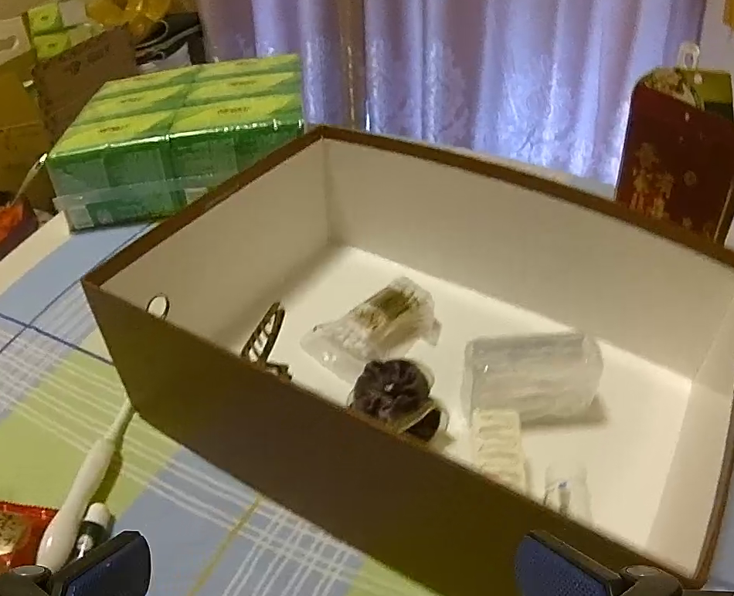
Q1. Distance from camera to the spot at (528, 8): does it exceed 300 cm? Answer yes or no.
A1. No.

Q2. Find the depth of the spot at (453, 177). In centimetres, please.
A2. 42.0 cm.

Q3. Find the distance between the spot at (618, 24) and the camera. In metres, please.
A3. 1.193 m.

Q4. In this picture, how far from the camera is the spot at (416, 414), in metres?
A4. 0.325 m.

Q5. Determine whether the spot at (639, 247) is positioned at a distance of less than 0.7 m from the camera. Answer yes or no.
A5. Yes.

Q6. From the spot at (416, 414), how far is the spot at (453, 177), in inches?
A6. 7.4 in.

